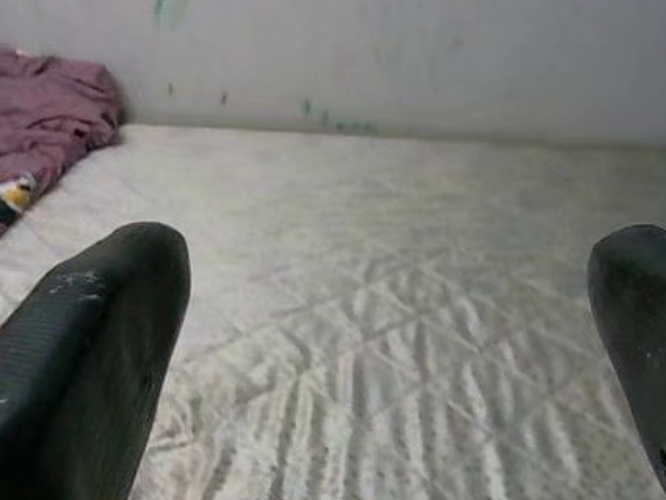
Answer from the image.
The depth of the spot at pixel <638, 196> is 1.12 m.
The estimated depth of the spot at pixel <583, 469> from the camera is 0.60 m.
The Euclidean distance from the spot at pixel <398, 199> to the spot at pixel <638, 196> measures 0.44 m.
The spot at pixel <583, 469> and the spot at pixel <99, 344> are 0.62 m apart.
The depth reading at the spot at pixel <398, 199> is 1.09 m.
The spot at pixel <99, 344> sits 0.07 m from the camera.
